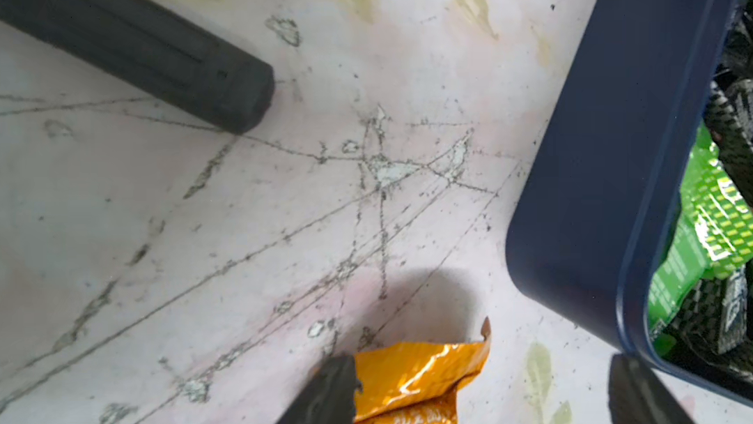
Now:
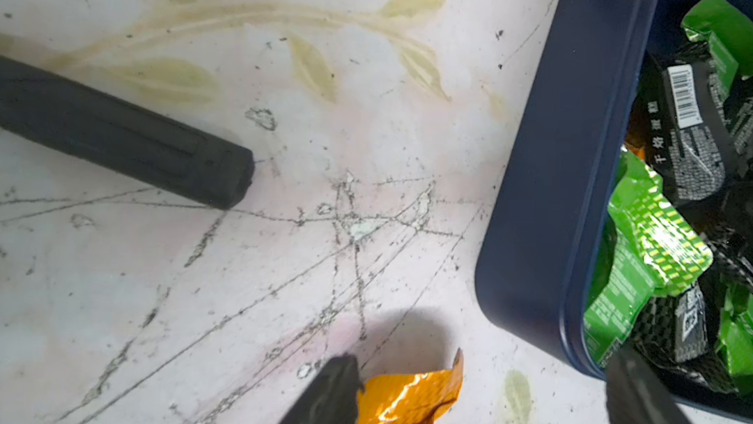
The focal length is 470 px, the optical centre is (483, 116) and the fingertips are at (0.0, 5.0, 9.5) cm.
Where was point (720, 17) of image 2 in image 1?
out of view
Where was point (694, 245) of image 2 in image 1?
[748, 226]
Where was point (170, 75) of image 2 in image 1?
out of view
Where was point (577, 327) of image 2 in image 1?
[638, 308]
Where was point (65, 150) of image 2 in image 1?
[42, 37]
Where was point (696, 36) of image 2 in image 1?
out of view
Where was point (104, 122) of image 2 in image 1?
[91, 4]
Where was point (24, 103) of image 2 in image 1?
out of view
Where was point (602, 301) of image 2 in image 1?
[654, 279]
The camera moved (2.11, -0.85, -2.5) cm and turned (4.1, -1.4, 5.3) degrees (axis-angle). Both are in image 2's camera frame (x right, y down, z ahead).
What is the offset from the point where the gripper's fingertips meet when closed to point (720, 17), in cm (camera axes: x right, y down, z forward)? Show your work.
In image 1: out of view, so can't triangulate
Estimated depth ≈ 26.1 cm
Right of the camera ≈ 13.2 cm
Down from the camera ≈ -5.2 cm
Offset = (right, down, depth) - fingertips = (13.2, -5.2, 26.1) - (0.0, 5.0, 9.5) = (13.2, -10.2, 16.6) cm
If I closed now, would that point be between the fingertips? no
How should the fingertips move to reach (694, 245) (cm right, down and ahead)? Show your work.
In image 1: (748, 226)
Lens distortion: small
Corrected for the turn = (748, 226) rotated by (-4.1, 1.4, -5.3) degrees = (779, 237)
Parallax in x = 779 - 694 = 85 px
Pixels from centre = 779 - 483 = 296 px
Depth = (focal length × move right - pixels from centre × move ahead) / parallax = (470 × 2.11 - 296 × (-2.5)) / 85 = (991.7 - (-740)) / 85 = 1731.7 / 85 = 20.4 cm
Right of the camera ≈ 9.2 cm
Down from the camera ≈ 5.3 cm
Offset = (right, down, depth) - fingertips = (9.2, 5.3, 20.4) - (0.0, 5.0, 9.5) = (9.2, 0.3, 10.9) cm
If I closed now, would that point be between the fingertips? no
